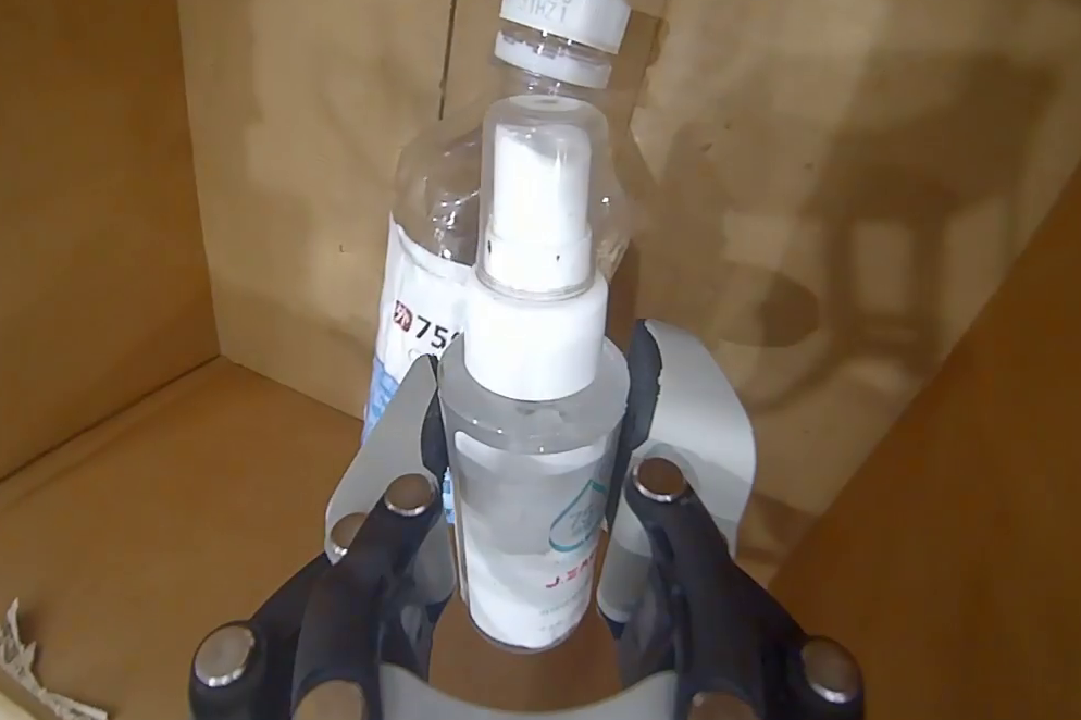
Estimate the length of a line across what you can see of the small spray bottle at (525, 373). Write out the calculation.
Actual size: about 3.6 cm
Edge pixels: (439, 373), (626, 373)
Size in the image = 626 - 439 = 187 px
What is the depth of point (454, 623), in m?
0.18
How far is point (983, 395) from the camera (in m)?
0.12
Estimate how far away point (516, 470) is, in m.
0.10
